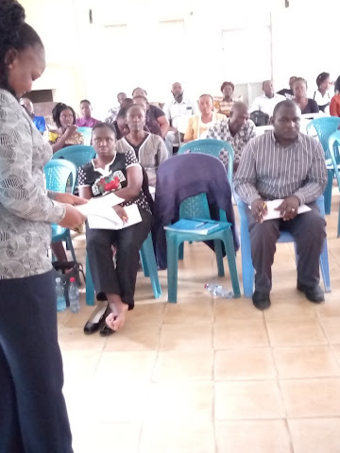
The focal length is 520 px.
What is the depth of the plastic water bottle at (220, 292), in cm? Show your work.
Opposite edges: (204, 288), (233, 292)
True span across the line of sight ≈ 17.4 cm
Apparent span = √((233 - 204)² + (292 - 288)²) = 29 px
Depth = focal length · true span / apparent span = 520 · 17.4 / 29 = 312.0 cm
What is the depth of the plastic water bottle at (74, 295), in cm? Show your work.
Opposite edges: (72, 276), (75, 313)
True span across the line of sight ≈ 22.0 cm
Apparent span = √((75 - 72)² + (313 - 276)²) = 37 px
Depth = focal length · true span / apparent span = 520 · 22.0 / 37 = 309.2 cm
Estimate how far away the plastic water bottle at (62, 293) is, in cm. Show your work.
Opposite edges: (60, 279), (62, 311)
True span across the line of sight ≈ 19.1 cm
Apparent span = √((62 - 60)² + (311 - 279)²) = 32 px
Depth = focal length · true span / apparent span = 520 · 19.1 / 32 = 310.4 cm
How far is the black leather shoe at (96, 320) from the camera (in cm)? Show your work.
Opposite edges: (108, 304), (88, 334)
True span across the line of sight ≈ 19.8 cm
Apparent span = √((108 - 88)² + (334 - 304)²) = 36 px
Depth = focal length · true span / apparent span = 520 · 19.8 / 36 = 286.0 cm
